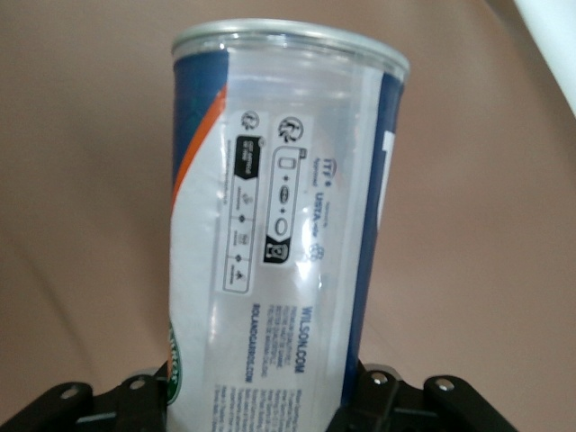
Input: Distance of the spot at (382, 341) from the lens (cm)? Answer in JSON.
Output: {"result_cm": 28.9}
Input: At which pixel can you see a can, and how far away, in cm? Answer in JSON.
Output: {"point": [280, 233], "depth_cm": 9.8}
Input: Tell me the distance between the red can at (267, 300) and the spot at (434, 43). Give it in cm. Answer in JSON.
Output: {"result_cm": null}
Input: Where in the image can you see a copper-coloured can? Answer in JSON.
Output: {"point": null}
